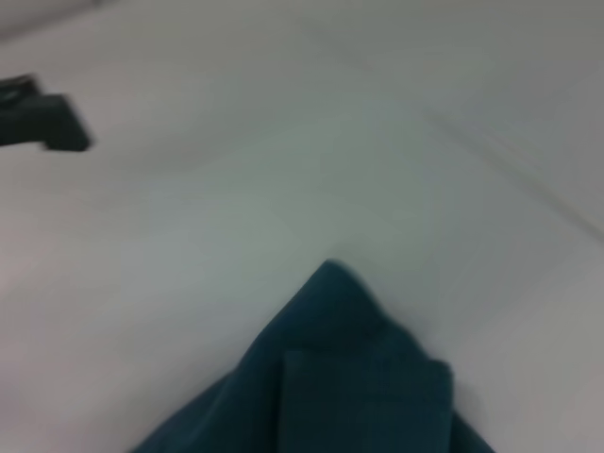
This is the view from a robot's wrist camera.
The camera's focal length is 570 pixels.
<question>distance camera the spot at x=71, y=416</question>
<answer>About 0.360 m.</answer>
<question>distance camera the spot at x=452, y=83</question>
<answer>About 0.536 m.</answer>
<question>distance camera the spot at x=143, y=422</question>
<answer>About 0.353 m.</answer>
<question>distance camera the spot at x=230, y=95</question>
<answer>About 0.554 m.</answer>
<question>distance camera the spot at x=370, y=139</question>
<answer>About 0.498 m.</answer>
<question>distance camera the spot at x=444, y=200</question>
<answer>About 0.448 m.</answer>
